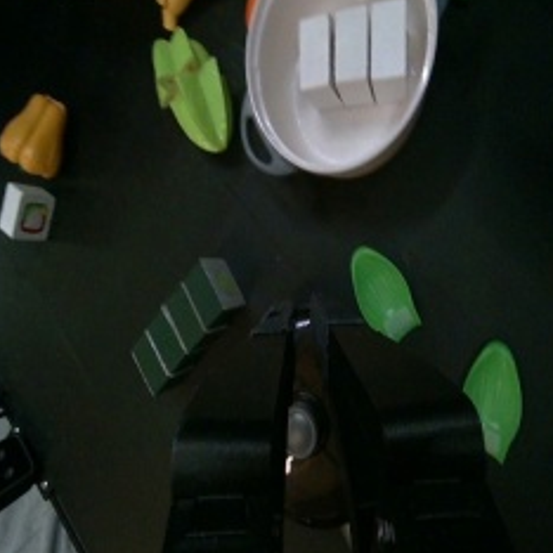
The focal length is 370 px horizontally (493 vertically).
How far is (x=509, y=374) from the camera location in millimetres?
244

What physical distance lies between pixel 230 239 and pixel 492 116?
214 mm

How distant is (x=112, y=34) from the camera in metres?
0.378

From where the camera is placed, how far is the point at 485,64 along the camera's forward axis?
9.91 inches

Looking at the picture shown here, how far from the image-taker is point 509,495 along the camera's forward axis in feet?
0.825

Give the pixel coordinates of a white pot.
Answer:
(339,69)

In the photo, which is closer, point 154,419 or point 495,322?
point 495,322

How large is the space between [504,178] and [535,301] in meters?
0.066

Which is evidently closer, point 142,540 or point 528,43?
point 528,43

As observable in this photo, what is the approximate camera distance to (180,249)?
1.140ft

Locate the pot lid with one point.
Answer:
(303,424)

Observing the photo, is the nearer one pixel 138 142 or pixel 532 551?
pixel 532 551

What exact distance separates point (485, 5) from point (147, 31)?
296mm

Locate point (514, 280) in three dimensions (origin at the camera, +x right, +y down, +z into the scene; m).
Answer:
(0.163, 0.002, 0.249)

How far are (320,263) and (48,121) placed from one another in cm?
30.5

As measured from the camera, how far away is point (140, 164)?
14.11 inches

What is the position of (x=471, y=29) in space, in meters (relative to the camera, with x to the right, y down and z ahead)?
(0.137, -0.131, 0.254)

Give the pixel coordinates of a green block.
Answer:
[185,324]

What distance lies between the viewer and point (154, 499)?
362 mm

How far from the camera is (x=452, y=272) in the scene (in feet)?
0.861
